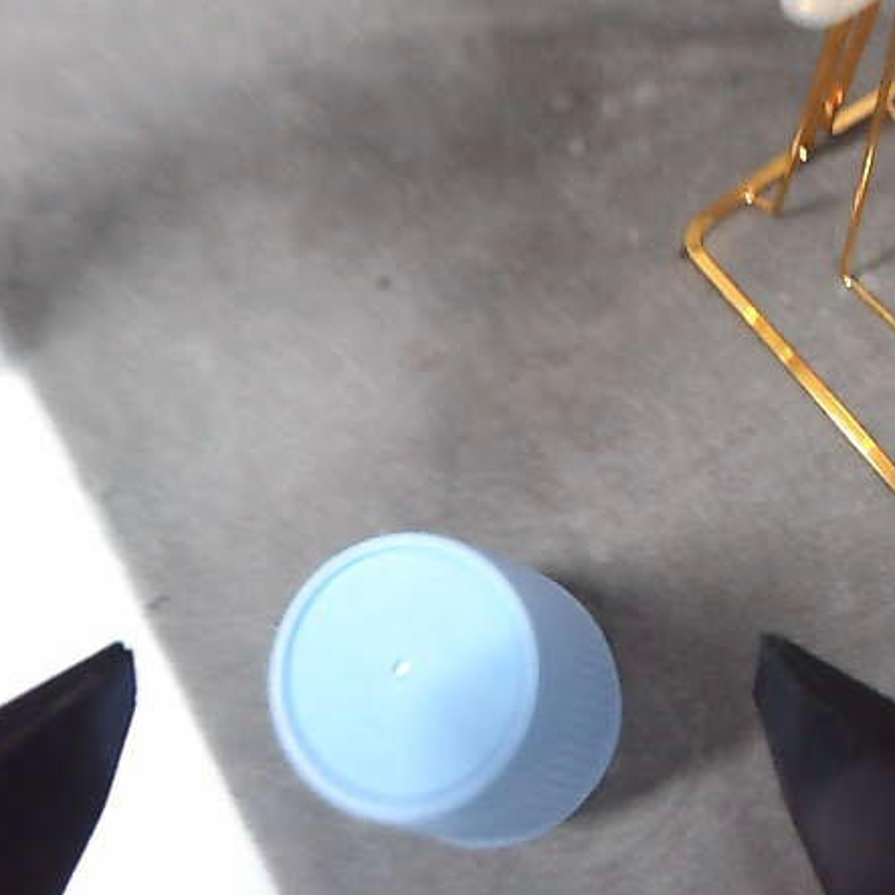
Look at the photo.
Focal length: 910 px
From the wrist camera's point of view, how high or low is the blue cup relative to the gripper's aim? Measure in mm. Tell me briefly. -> Move 39 mm down.
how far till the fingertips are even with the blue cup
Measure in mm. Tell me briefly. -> Roughly 49 mm.
